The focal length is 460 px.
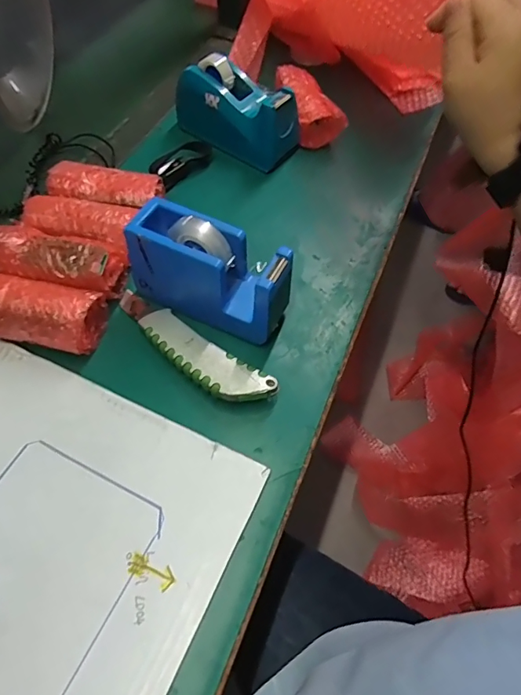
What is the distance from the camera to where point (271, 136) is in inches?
18.99

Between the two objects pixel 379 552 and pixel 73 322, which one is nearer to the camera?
pixel 73 322

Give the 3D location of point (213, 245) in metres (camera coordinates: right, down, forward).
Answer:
(-0.036, -0.078, 0.349)

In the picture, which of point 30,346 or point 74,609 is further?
point 30,346

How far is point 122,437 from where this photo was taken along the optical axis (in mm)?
342

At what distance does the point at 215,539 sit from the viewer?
1.026 ft

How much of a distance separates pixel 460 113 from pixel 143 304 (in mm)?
296

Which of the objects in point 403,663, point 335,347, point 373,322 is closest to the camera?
point 403,663

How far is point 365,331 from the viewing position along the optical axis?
1.250 m

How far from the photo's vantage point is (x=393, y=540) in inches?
38.59

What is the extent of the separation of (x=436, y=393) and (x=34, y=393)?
103.9 centimetres

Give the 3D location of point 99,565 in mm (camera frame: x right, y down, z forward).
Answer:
(-105, 142, 299)

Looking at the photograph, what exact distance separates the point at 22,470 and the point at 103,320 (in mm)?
131

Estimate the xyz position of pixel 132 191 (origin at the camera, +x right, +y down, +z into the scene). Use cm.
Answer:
(-12.1, -14.8, 43.5)

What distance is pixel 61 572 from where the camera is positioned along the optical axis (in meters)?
0.298

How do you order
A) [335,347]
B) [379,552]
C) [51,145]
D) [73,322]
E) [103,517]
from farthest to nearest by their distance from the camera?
1. [379,552]
2. [51,145]
3. [335,347]
4. [73,322]
5. [103,517]

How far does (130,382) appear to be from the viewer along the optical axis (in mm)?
369

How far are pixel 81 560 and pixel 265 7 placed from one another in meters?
0.667

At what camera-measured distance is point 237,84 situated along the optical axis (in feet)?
1.624

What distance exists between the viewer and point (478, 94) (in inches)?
13.01

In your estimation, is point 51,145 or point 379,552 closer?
point 51,145

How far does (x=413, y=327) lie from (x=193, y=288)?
1037mm

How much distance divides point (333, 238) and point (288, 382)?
17.3cm
